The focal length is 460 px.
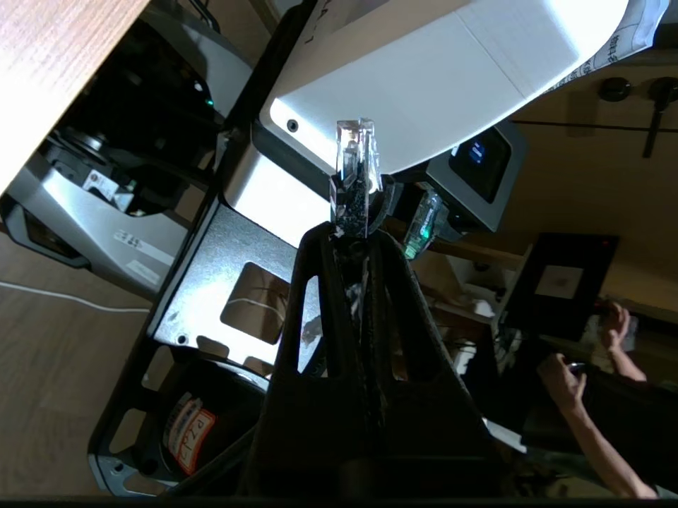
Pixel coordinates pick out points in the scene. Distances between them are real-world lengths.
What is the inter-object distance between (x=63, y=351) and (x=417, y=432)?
1162mm

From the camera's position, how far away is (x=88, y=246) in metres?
0.798

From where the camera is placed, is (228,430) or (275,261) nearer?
(228,430)

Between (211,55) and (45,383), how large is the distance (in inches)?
32.08

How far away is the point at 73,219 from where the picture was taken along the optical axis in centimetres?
75.4

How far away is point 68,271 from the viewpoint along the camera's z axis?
38.78 inches

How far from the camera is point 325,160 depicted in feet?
1.277

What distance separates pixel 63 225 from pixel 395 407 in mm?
842

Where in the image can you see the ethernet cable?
[422, 226]

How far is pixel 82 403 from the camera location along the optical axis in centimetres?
108.5

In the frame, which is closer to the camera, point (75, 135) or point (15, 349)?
point (75, 135)

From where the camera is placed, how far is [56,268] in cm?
96.2

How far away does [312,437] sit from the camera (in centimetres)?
7.5

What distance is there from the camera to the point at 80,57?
11.21 inches

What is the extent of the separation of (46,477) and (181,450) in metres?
1.045

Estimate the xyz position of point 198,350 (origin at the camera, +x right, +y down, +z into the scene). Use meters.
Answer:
(-0.109, 0.074, 0.346)

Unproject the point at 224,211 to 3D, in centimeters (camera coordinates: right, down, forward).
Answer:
(-8.9, -3.3, 35.0)

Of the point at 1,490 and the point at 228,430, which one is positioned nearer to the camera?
the point at 228,430
